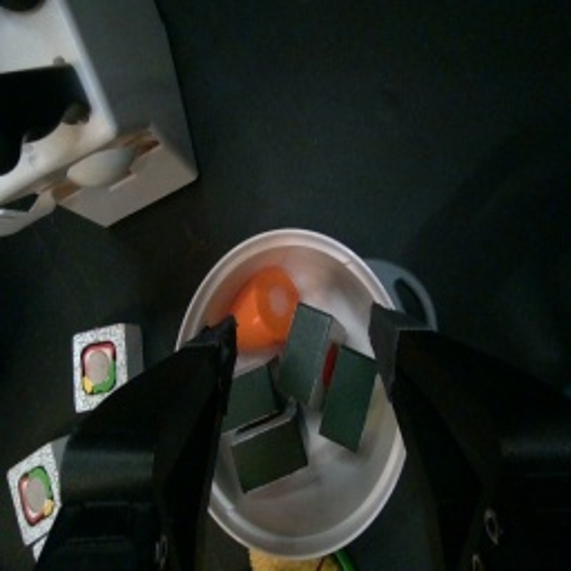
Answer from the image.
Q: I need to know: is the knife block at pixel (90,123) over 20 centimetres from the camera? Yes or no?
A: No
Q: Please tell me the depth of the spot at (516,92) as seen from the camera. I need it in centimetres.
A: 20.4 centimetres
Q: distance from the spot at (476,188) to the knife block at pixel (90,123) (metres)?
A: 0.199 metres
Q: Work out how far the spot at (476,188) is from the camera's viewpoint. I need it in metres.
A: 0.203 metres
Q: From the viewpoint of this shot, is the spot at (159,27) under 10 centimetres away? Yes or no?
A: No
